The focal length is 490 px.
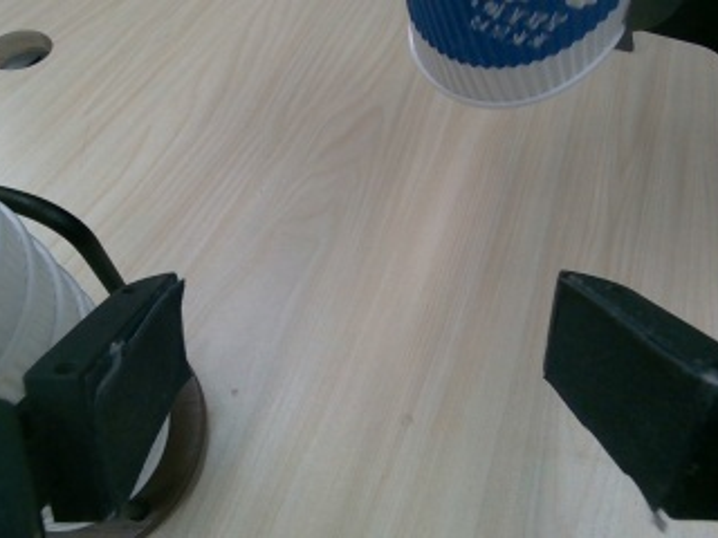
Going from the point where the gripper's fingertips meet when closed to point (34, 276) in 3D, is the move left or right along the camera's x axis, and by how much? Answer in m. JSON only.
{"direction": "left", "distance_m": 0.078}

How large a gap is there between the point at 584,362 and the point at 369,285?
0.194 meters

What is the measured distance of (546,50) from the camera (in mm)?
148

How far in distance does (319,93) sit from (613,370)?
322 mm

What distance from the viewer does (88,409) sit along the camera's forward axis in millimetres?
63

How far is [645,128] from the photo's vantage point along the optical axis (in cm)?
37.1

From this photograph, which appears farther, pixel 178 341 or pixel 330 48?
pixel 330 48

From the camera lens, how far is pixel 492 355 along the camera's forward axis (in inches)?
10.25

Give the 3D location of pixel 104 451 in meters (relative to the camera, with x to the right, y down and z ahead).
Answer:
(-0.036, 0.026, 0.066)

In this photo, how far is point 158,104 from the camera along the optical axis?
1.100ft

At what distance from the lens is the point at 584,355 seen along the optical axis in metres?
0.084

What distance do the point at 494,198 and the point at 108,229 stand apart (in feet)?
0.784

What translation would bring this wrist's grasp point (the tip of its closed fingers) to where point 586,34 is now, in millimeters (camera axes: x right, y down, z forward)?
(66, -76, 34)

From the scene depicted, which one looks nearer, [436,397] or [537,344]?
[436,397]

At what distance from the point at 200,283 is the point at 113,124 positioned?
146mm

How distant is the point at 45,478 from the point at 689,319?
0.315 m

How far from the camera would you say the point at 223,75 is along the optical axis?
0.358 m

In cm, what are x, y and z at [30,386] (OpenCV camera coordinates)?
(-4.4, 1.6, 6.2)

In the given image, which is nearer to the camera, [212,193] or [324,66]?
[212,193]

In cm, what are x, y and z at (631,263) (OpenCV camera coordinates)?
(16.1, -0.3, 30.2)

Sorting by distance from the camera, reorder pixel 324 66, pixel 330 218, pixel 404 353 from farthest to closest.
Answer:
pixel 324 66
pixel 330 218
pixel 404 353

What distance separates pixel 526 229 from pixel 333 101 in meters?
0.162

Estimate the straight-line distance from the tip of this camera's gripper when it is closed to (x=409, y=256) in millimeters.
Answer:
178

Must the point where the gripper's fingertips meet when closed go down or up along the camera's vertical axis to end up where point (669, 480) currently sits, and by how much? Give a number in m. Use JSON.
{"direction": "down", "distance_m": 0.021}

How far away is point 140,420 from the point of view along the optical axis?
76mm

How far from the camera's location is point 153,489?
19.9 centimetres

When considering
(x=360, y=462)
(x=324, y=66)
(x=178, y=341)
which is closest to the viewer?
(x=178, y=341)
